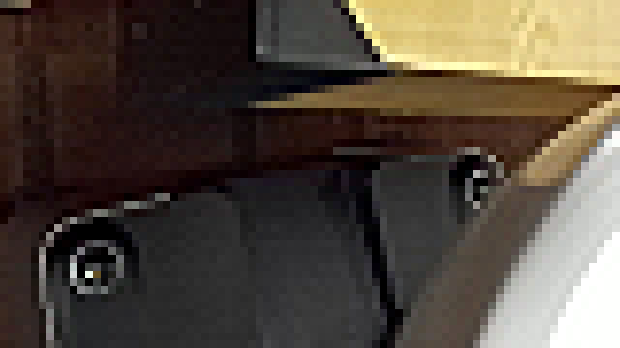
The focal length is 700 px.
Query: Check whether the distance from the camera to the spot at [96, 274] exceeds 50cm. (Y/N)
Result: Y
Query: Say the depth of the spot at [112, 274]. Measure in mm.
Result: 711mm
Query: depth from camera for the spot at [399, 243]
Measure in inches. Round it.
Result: 36in
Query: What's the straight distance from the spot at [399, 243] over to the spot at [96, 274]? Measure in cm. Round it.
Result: 39cm
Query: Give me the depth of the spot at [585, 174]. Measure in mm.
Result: 125mm
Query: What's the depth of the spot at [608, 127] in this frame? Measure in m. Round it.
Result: 0.13m
